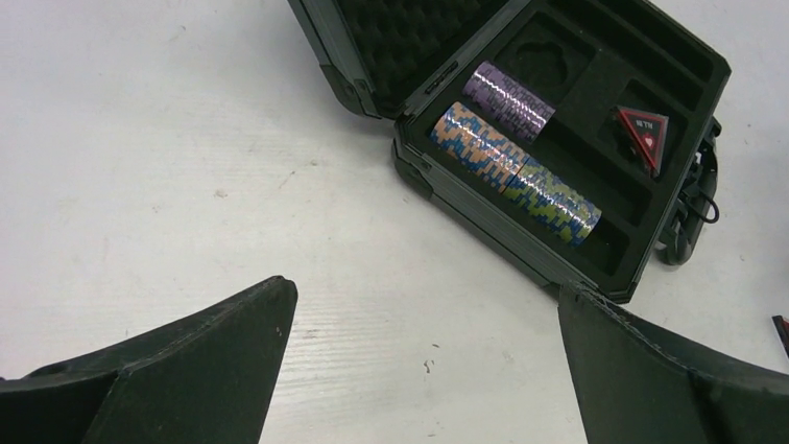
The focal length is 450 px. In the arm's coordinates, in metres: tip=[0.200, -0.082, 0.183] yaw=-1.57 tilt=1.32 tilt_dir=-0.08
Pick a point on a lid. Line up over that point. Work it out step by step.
Lid: pixel (391, 25)
Spot straight below the gripper: (358, 364)
Error right in the picture ≈ -0.005 m, after correcting for the viewing angle (in raw pixels, the point is right of the landing spot)
Error up in the picture ≈ 0.216 m
Picture right, in the arm's axes = (cos(yaw), sin(yaw)) = (cos(-1.57), sin(-1.57)) = (0.001, -1.000)
Picture up, in the arm's axes = (-sin(yaw), cos(yaw)) = (1.000, 0.001)
Move = error right × picture right + error up × picture up = -0.005 × (0.001, -1.000) + 0.216 × (1.000, 0.001) = (0.216, 0.005) m
Target = tip + move = (0.200, -0.082) + (0.216, 0.005) = (0.416, -0.077) m
Distance to move = √(0.216² + 0.005²) = 0.216 m
Lined up already (within 0.02 m)? 0.216 ≥ 0.02, so no
